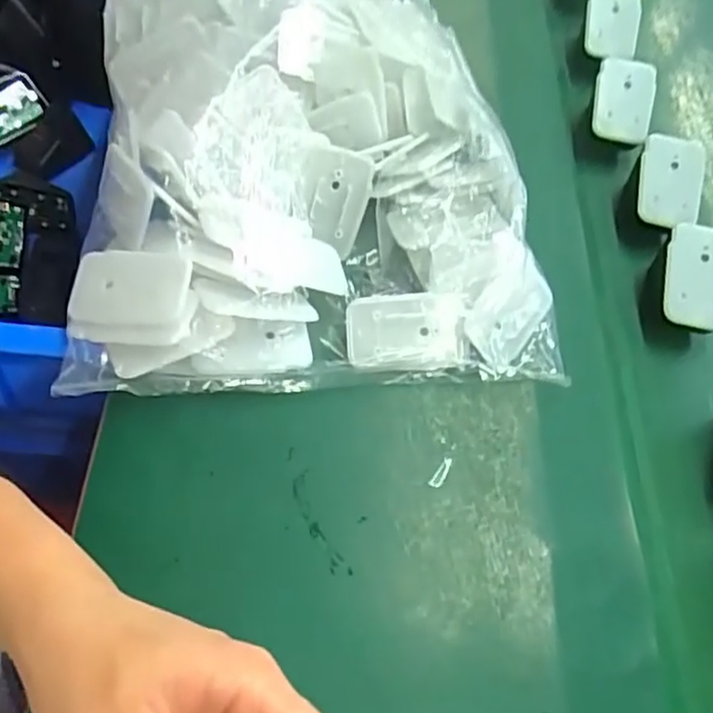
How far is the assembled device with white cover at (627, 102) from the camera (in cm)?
49.2
